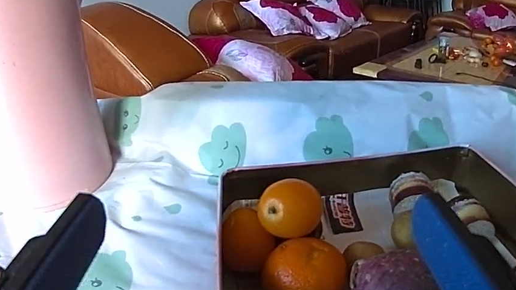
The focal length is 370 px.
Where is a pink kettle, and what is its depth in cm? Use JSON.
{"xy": [34, 140], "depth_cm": 26.4}
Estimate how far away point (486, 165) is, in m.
0.237
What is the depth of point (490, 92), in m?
0.318
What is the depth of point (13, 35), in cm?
23.7
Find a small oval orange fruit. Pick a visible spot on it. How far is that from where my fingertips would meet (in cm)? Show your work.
Where the fingertips would meet: pixel (256, 187), depth ≈ 13.1 cm
Small oval orange fruit: pixel (290, 205), depth ≈ 19.5 cm
Forward = object depth - fingertip depth = 19.5 - 13.1 = 6.4 cm
Right of the fingertips ≈ 1.8 cm
Down from the fingertips ≈ 2.8 cm
Distance = sqrt(forward^2 + right^2 + down^2) = sqrt(6.4^2 + 1.8^2 + 2.8^2) = 7.2 cm
